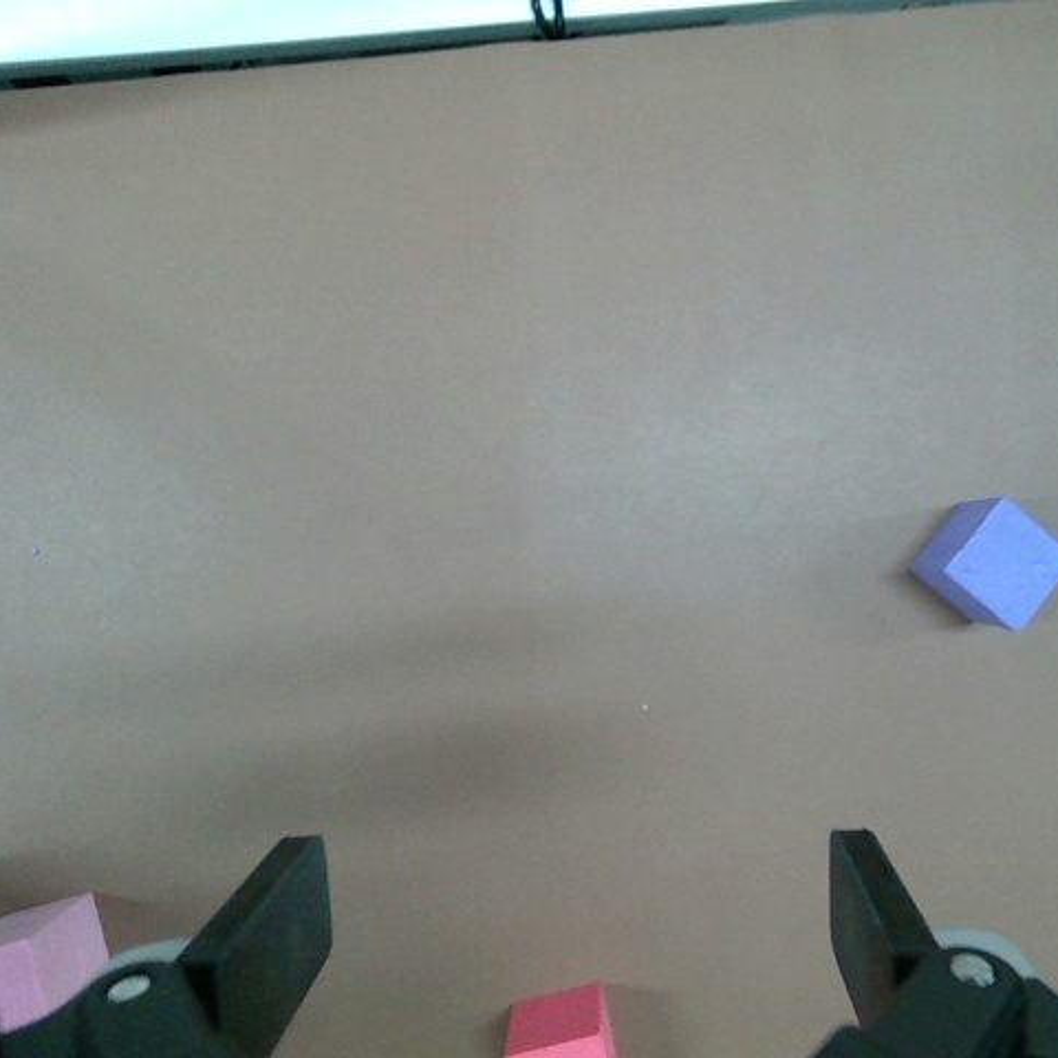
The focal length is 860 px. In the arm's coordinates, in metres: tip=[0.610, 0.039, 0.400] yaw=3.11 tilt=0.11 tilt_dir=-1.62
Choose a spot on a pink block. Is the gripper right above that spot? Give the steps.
Pink block: pixel (567, 1023)
Where the gripper would land: (614, 620)
Error right in the image ≈ -0.031 m
Error up in the image ≈ -0.249 m
Image right, in the arm's axes = (cos(yaw), sin(yaw)) = (cos(3.11), sin(3.11)) = (-1.000, 0.032)
Image up, in the arm's axes = (-sin(yaw), cos(yaw)) = (-0.032, -1.000)
Move = error right × image right + error up × image up = -0.031 × (-1.000, 0.032) + (-0.249) × (-0.032, -1.000) = (0.039, 0.248) m
Goal = tip + move = (0.610, 0.039) + (0.039, 0.248) = (0.649, 0.287) m
Length of the move = √(0.039² + 0.248²) = 0.251 m
Lined up (within 0.02 m)? 0.251 ≥ 0.02, so no
